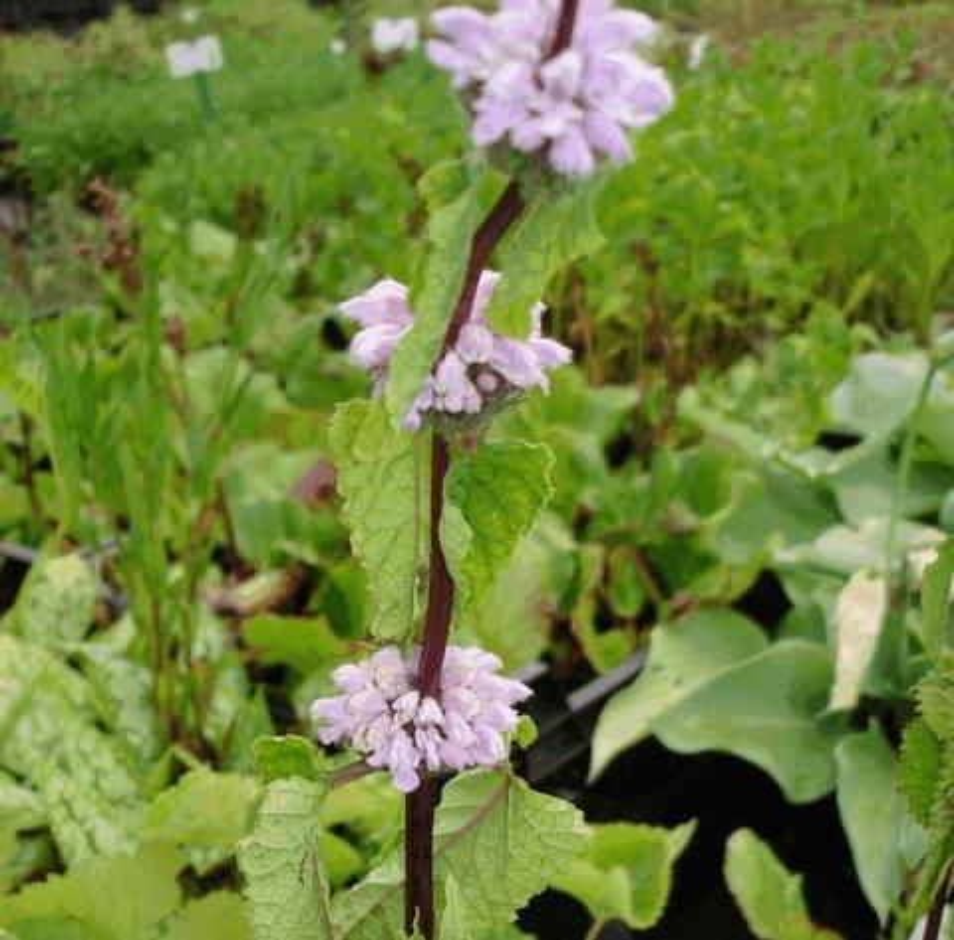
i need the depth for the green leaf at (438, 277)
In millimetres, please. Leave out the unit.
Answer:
435
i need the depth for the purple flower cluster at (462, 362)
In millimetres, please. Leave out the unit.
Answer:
456
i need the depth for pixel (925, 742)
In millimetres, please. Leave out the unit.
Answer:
612
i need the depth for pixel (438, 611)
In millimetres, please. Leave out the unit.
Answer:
493
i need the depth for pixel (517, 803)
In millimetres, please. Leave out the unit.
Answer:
540
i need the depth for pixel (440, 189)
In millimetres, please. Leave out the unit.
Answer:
437
